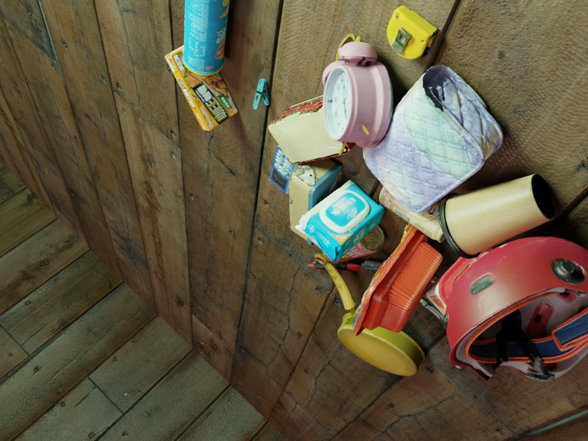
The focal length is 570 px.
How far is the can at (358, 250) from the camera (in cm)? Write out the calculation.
Edge pixels: (333, 263), (380, 226)
Physical span ≈ 11.2 cm
Apparent span = √((380 − 333)² + (263 − 226)²) = 60 px
Depth = focal length × physical span / apparent span = 570 × 11.2 / 60 = 106.4 cm
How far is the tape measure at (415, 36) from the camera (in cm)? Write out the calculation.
Edge pixels: (390, 18), (430, 46)
Physical span ≈ 6.0 cm
Apparent span = √((430 − 390)² + (46 − 18)²) = 49 px
Depth = focal length × physical span / apparent span = 570 × 6.0 / 49 = 69.8 cm
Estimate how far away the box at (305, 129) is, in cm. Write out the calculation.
Edge pixels: (293, 105), (328, 158)
Physical span ≈ 10.2 cm
Apparent span = √((328 − 293)² + (158 − 105)²) = 64 px
Depth = focal length × physical span / apparent span = 570 × 10.2 / 64 = 90.8 cm
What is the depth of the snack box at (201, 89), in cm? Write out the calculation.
Edge pixels: (181, 45), (222, 122)
Physical span ≈ 16.0 cm
Apparent span = √((222 − 181)² + (122 − 45)²) = 87 px
Depth = focal length × physical span / apparent span = 570 × 16.0 / 87 = 104.8 cm
